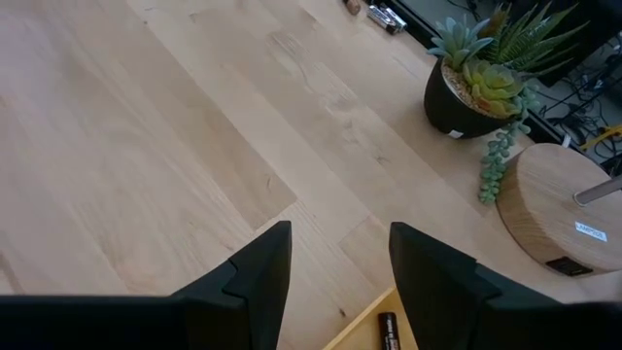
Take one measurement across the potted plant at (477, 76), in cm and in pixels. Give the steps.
Actual size ≈ 13.3 cm
Opposite edges: (428, 50), (537, 109)
Apparent size = sqrt((537 - 428)^2 + (109 - 50)^2) = 124 px
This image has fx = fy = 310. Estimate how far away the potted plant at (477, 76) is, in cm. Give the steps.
Depth = focal length * actual size / apparent size = 310 * 13.3 / 124 = 33.2 cm
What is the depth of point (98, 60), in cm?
29.6
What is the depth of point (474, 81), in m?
0.296
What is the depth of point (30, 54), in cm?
28.1
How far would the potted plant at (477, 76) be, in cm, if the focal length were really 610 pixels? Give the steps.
Depth = focal length * actual size / apparent size = 610 * 13.3 / 124 = 65.4 cm
